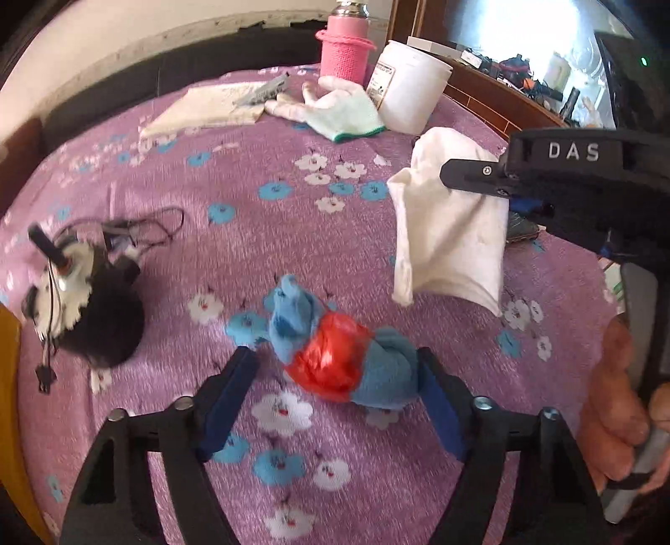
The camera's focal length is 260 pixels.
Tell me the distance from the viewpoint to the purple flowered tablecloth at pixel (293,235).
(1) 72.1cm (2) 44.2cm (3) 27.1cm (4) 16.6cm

4

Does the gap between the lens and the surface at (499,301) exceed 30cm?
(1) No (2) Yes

1

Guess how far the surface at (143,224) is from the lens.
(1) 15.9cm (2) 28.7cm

1

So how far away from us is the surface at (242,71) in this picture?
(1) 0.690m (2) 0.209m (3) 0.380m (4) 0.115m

3

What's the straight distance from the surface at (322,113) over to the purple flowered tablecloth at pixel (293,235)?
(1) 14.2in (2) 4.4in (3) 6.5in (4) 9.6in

3

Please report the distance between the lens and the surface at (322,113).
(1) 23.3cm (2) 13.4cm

1

